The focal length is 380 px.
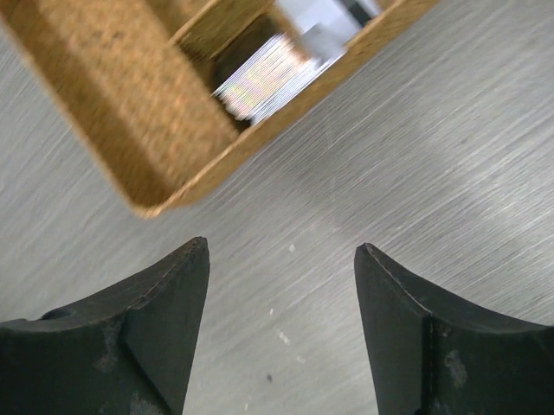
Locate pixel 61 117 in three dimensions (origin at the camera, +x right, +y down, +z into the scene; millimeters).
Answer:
(-209, -88, 367)

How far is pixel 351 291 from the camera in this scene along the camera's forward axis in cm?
31.6

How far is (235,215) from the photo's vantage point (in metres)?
0.334

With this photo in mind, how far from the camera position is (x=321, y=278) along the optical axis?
321 mm

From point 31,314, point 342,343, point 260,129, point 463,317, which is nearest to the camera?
point 463,317

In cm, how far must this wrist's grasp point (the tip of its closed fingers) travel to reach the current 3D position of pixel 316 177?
16.9

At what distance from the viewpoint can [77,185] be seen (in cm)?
37.2

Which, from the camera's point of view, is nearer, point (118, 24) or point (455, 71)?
point (455, 71)

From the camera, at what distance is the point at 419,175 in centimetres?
28.9

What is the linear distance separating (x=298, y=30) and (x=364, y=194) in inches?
5.56

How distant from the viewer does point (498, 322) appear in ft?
0.235

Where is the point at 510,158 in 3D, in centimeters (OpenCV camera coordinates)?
(17.4, -3.6, 27.1)

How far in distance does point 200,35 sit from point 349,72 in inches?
4.40

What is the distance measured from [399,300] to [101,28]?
1.193ft

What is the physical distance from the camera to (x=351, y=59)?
0.816 ft

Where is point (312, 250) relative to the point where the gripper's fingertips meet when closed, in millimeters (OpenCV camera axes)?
(29, 19, 170)

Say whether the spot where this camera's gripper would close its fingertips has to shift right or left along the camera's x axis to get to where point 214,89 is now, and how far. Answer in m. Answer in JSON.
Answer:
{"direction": "left", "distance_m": 0.051}

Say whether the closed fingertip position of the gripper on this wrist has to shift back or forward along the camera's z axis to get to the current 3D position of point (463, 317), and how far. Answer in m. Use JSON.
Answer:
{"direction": "back", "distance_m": 0.075}

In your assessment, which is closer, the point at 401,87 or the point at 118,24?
the point at 401,87

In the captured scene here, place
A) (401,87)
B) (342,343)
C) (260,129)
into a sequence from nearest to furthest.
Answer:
(260,129) → (401,87) → (342,343)

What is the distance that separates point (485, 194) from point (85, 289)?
38.3 cm

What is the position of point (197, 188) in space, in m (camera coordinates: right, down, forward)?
(-0.061, -0.014, 0.294)

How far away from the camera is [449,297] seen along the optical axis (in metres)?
0.090

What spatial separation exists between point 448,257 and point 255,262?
0.161 meters

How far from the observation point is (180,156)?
0.338 metres

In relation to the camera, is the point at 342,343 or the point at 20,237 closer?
the point at 342,343

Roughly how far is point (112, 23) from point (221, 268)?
0.790 feet
